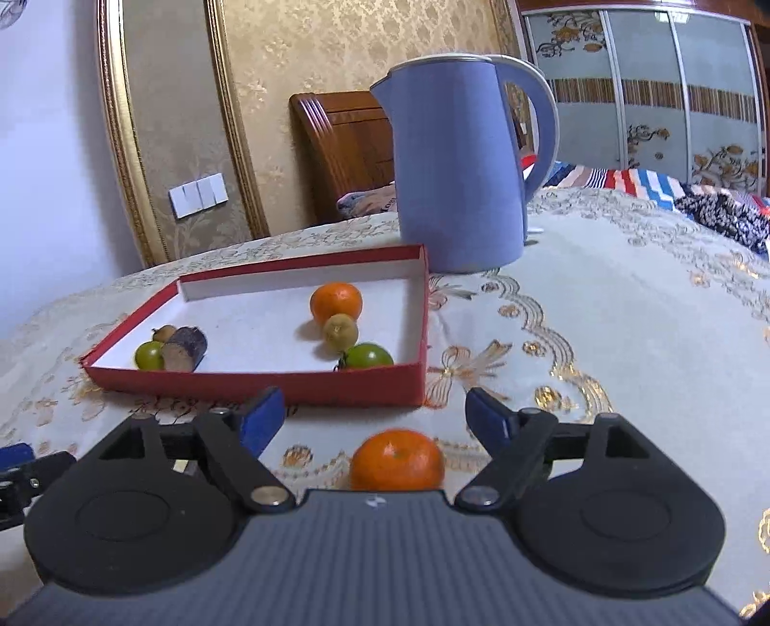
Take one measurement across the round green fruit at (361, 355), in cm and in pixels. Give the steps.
Real span: about 3.0 cm
Edge pixels: (340, 358), (388, 352)
Apparent span = sqrt((388 - 340)^2 + (358 - 352)^2) = 48 px
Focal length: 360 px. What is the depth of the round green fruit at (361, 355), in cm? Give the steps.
Depth = focal length * real span / apparent span = 360 * 3.0 / 48 = 22.5 cm
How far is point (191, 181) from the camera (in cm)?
92.1
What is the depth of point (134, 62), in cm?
67.7
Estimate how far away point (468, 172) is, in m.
0.340
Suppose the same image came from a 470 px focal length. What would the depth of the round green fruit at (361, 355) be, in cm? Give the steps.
Depth = focal length * real span / apparent span = 470 * 3.0 / 48 = 29.4 cm
